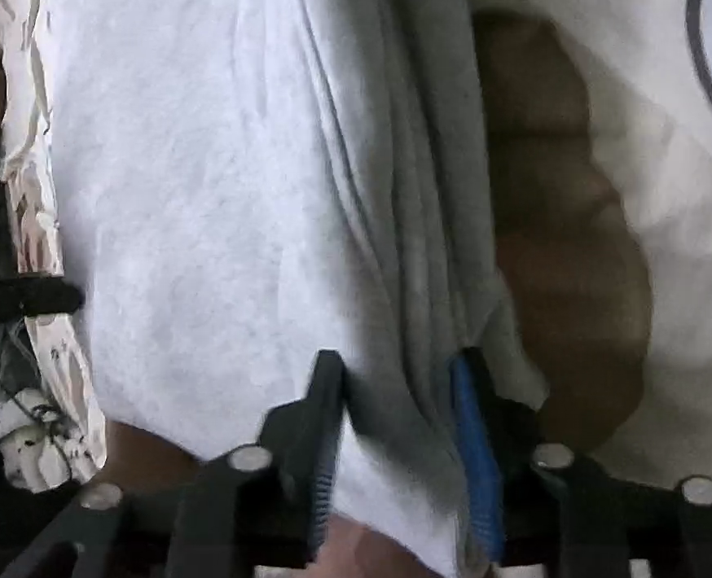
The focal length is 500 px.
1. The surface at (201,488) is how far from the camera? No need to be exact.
Somewhere near 7cm.
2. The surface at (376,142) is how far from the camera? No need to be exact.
Somewhere near 10cm.
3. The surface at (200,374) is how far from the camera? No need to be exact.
Somewhere near 16cm.
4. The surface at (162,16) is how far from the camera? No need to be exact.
Somewhere near 15cm.
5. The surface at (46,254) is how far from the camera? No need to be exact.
Somewhere near 46cm.
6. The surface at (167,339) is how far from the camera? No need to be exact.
Somewhere near 17cm.
